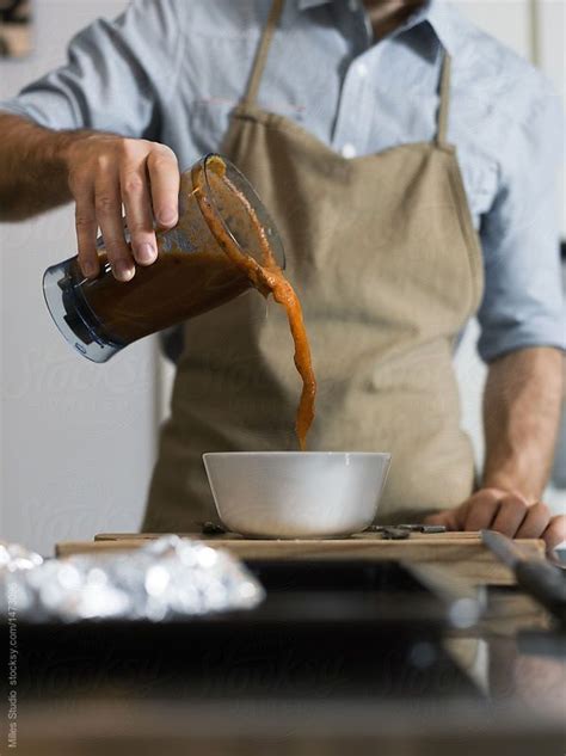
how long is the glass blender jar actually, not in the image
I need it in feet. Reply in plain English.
In the real world, the longest dimension of the glass blender jar is about 0.7 feet.
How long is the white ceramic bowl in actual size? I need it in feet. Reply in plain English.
The longest visible dimension of the white ceramic bowl is 0.5 feet.
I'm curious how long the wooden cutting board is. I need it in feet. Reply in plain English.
Judging from the image, the wooden cutting board is about 1.2 feet long.
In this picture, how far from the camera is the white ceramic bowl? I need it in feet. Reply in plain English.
The camera is separated from the white ceramic bowl by 4.2 feet.
